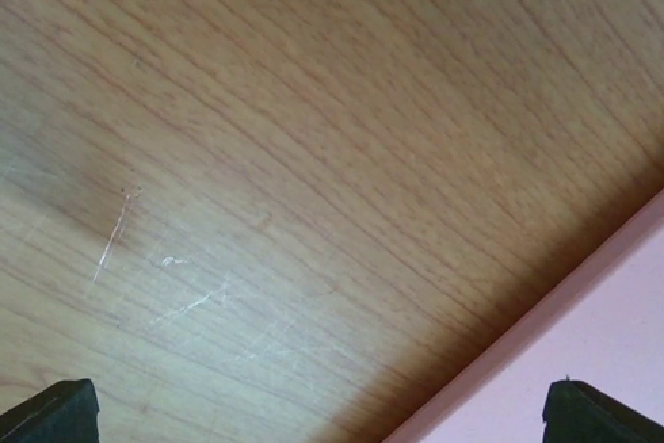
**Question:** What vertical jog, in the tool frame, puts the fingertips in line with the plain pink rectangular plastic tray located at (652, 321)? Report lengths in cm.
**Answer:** down 2.5 cm

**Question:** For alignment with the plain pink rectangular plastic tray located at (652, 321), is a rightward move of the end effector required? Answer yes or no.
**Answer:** yes

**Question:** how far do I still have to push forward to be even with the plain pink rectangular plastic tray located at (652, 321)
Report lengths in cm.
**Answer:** roughly 6.4 cm

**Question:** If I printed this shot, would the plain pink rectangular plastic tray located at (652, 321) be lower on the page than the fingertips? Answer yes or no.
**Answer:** no

